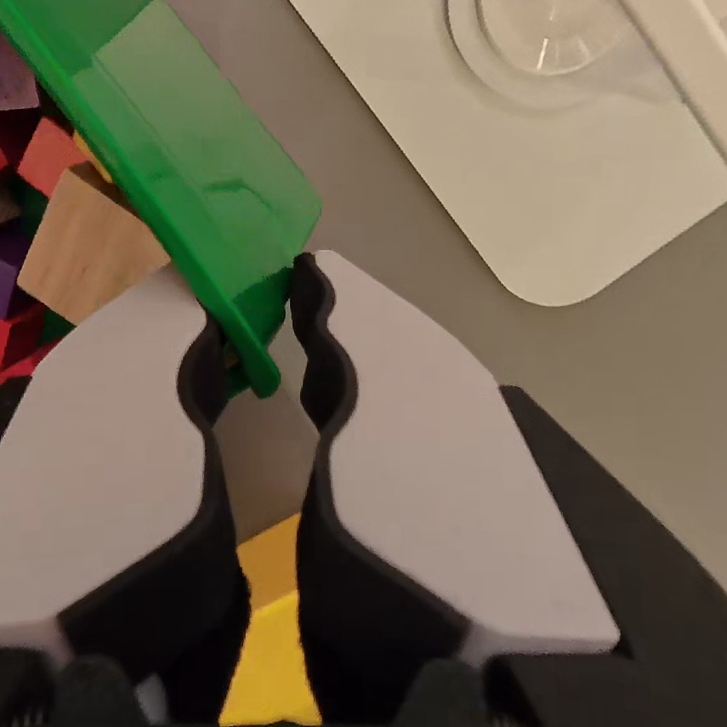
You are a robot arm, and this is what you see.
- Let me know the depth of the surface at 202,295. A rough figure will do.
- 0.11 metres
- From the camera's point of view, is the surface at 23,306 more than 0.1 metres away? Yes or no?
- yes
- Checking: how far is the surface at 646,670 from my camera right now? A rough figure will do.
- 0.07 metres
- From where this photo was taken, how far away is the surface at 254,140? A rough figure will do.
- 0.17 metres
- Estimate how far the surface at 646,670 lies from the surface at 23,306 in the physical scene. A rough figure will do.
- 0.20 metres
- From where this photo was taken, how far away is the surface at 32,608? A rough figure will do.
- 0.06 metres
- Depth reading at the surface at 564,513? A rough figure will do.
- 0.08 metres
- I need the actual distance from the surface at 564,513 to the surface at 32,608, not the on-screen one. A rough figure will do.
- 0.06 metres
